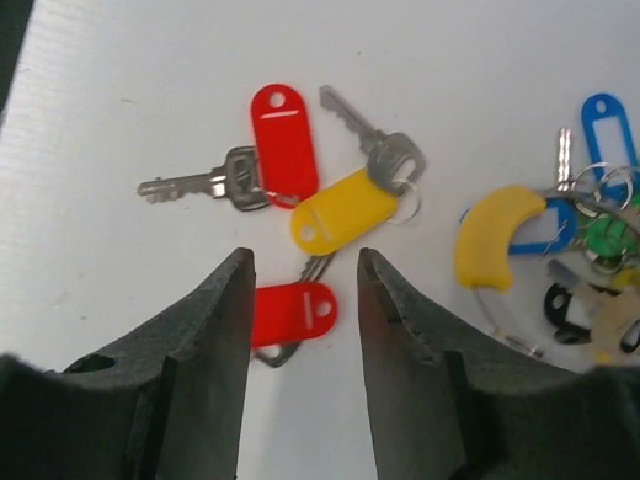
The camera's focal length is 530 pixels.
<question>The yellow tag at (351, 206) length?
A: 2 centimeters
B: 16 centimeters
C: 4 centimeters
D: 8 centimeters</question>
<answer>C: 4 centimeters</answer>
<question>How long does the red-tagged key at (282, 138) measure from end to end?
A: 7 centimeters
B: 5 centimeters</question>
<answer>B: 5 centimeters</answer>
